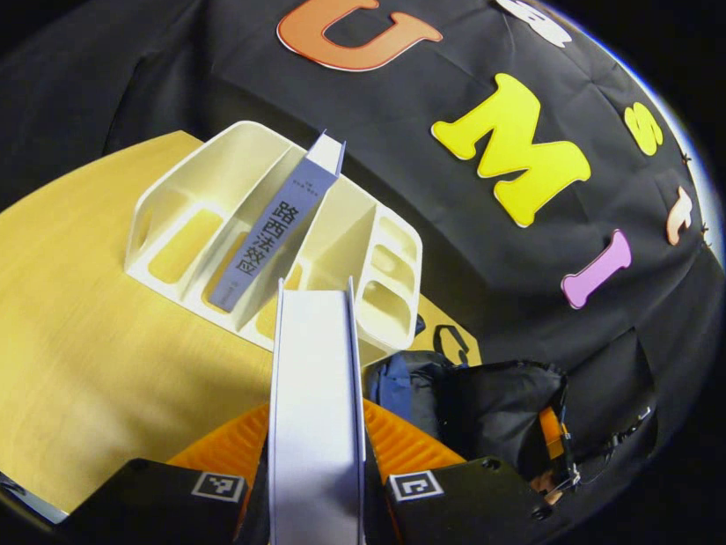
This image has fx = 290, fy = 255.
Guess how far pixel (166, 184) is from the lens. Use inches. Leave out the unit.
9.1
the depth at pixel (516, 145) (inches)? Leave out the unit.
20.2
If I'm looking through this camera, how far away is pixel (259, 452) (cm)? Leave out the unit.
8.0
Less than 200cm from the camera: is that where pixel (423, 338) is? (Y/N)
Y
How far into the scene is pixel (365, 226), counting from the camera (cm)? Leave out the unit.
42.1
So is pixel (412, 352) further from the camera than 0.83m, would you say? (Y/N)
N
